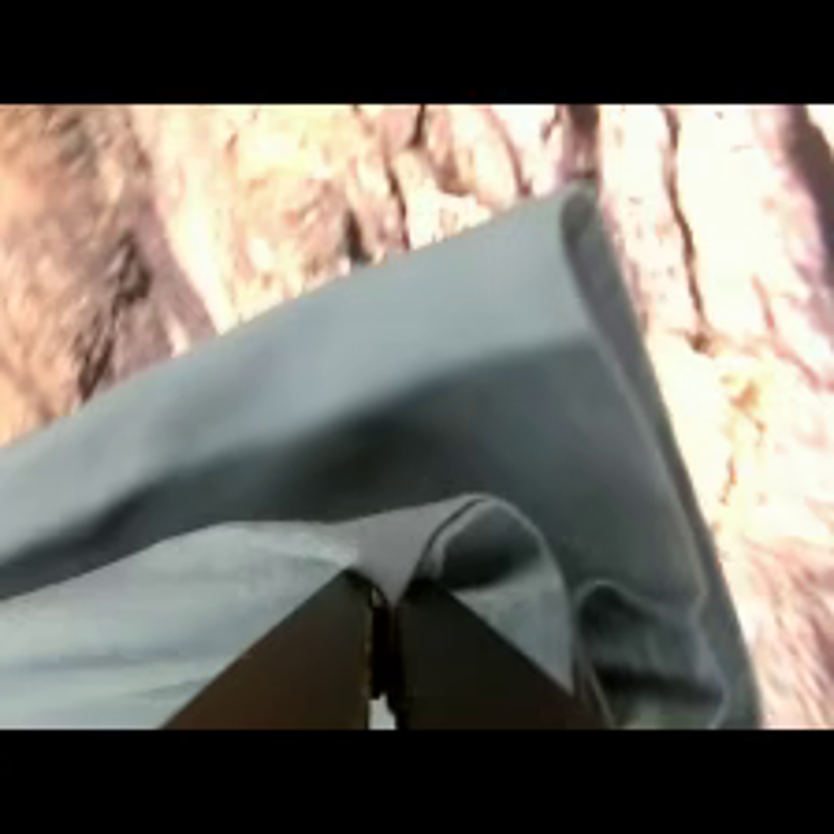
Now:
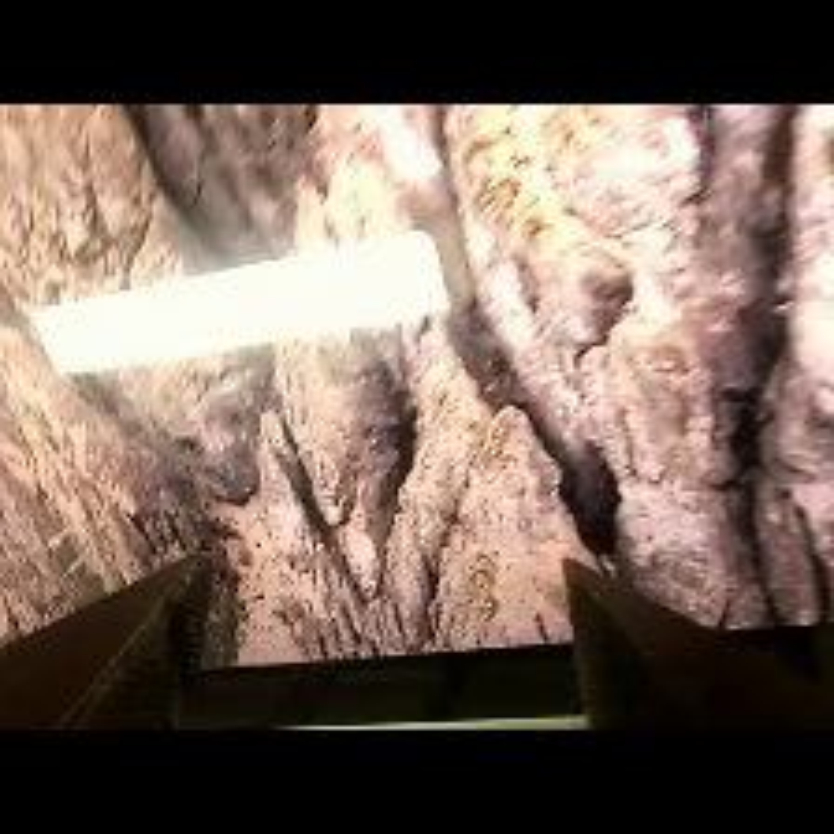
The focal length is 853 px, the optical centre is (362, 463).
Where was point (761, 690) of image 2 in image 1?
on the gripper
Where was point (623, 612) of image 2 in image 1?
on the gripper
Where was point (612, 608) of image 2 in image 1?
on the gripper
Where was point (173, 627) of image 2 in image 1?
on the gripper
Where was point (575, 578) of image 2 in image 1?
on the gripper
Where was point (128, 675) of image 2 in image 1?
on the gripper
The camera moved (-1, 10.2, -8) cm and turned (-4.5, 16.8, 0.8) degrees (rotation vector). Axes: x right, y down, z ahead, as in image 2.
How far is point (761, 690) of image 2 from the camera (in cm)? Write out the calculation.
Same point in image 1: it moves with the camera, so can't triangulate
Estimated depth ≈ 11.0 cm
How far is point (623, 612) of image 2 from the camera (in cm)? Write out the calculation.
Same point in image 1: it moves with the camera, so can't triangulate
Estimated depth ≈ 13.8 cm
